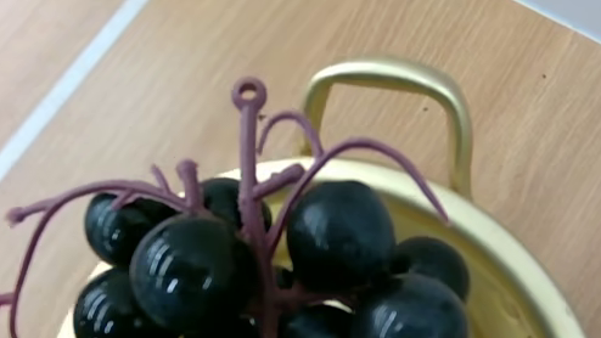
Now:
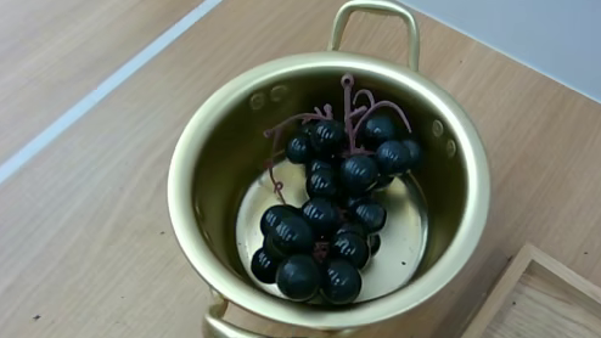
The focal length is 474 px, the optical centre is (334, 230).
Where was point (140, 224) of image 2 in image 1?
out of view
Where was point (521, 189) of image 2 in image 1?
out of view
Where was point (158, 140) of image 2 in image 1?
[79, 250]
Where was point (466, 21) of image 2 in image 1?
out of view
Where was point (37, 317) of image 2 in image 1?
out of view
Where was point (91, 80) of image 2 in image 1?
out of view
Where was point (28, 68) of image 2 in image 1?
out of view
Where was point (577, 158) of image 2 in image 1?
out of view
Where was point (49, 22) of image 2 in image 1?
out of view
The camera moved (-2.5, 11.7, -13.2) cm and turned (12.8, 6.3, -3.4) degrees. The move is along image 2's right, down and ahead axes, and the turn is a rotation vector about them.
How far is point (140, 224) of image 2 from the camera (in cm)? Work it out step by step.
Match in image 1: out of view, so can't triangulate
Estimated depth ≈ 31.3 cm
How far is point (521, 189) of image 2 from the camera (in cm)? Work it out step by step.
Match in image 1: out of view, so can't triangulate
Estimated depth ≈ 31.9 cm
